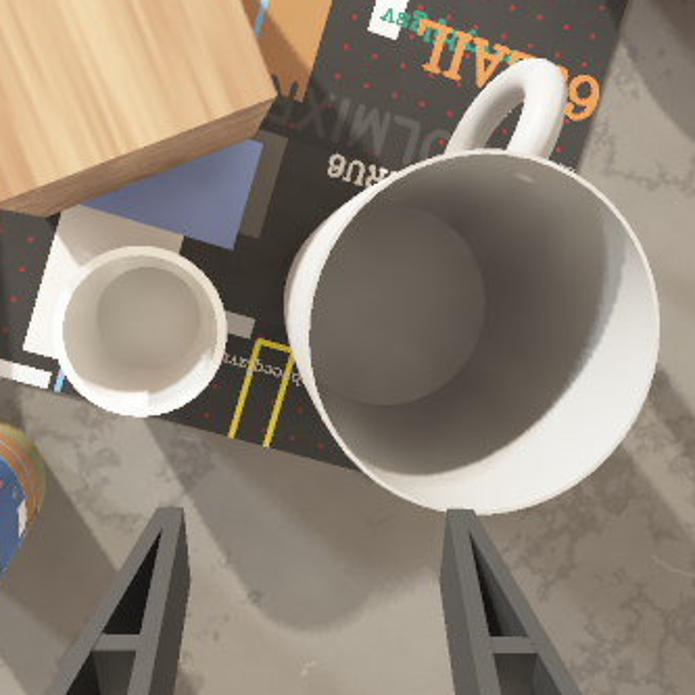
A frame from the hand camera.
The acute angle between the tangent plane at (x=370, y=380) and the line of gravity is 90°.
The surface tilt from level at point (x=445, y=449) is 87°.
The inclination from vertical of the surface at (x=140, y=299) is 90°.
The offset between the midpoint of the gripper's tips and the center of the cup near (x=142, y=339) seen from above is 0.037 m.
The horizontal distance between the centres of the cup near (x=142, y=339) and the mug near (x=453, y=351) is 0.078 m.
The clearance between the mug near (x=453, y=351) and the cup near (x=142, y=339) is 0.017 m.
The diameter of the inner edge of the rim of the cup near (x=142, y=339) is 0.041 m.
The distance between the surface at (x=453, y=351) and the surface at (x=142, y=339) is 0.103 m.
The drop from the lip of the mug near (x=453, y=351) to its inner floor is 0.103 m.
